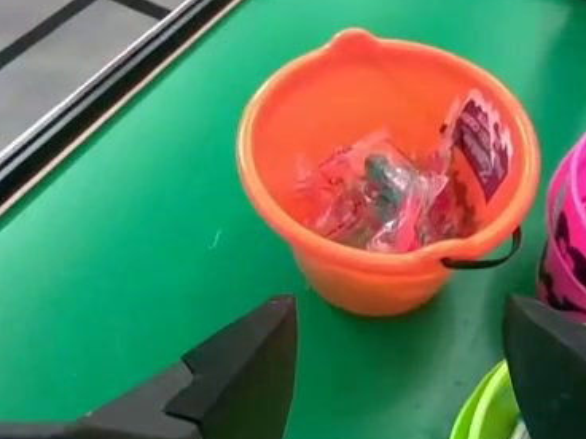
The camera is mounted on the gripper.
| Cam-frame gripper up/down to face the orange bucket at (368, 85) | Up |
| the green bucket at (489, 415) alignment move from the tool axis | 0.051m right, 0.109m down |
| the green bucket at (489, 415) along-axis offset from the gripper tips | 0.103m |
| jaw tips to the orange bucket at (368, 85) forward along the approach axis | 0.261m |
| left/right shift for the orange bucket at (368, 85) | 0.005m left |
